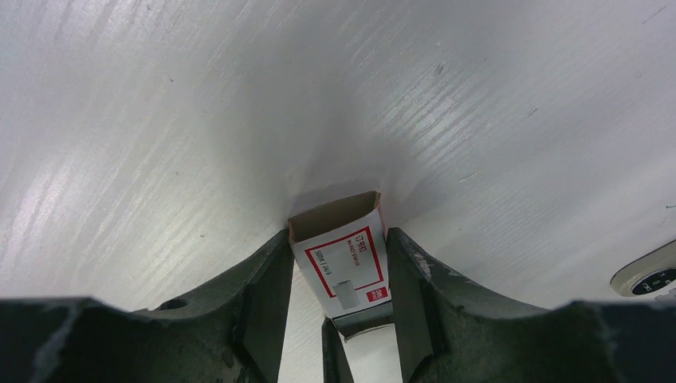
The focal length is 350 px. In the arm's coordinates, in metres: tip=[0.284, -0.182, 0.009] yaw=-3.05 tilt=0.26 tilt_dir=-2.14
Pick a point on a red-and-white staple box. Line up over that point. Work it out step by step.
Red-and-white staple box: at (342, 255)
Where the gripper would land: (339, 235)
Offset right in the image ≈ 0.000 m
Offset up in the image ≈ -0.002 m
Image right, in the arm's axes = (cos(yaw), sin(yaw)) = (cos(-3.05), sin(-3.05)) = (-0.996, -0.091)
Image up, in the arm's axes = (-sin(yaw), cos(yaw)) = (0.091, -0.996)
Move = offset right · image right + offset up · image up = 0.000 · (-0.996, -0.091) + (-0.002) · (0.091, -0.996) = (0.000, 0.002) m
Goal = tip + move = (0.284, -0.182) + (0.000, 0.002) = (0.284, -0.180) m
Distance to move = √(0.000² + 0.002²) = 0.002 m
Lined up before moving (within 0.02 m)? 0.002 < 0.02, so yes
